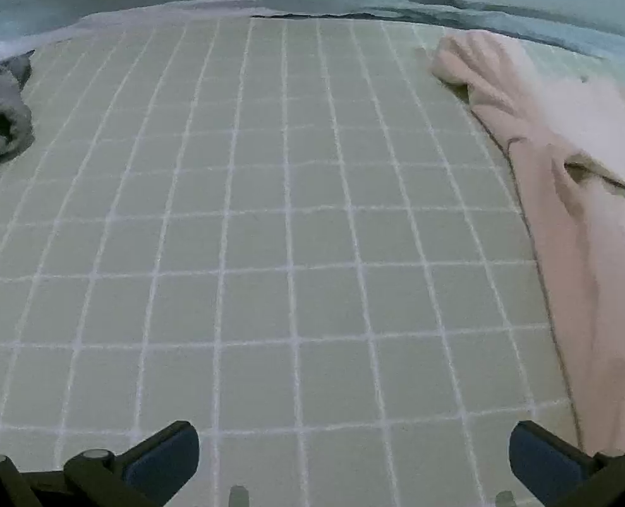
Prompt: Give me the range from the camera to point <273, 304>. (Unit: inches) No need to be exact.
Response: Roughly 10 inches.

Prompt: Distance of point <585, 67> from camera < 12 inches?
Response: No.

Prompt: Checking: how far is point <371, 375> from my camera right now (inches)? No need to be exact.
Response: Estimated at 9 inches.

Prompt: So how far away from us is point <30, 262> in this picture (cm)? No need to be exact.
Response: Approximately 26 centimetres.

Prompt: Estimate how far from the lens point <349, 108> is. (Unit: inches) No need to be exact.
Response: 15 inches.

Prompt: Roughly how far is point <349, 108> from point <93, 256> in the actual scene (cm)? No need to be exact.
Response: About 23 centimetres, straight-line.

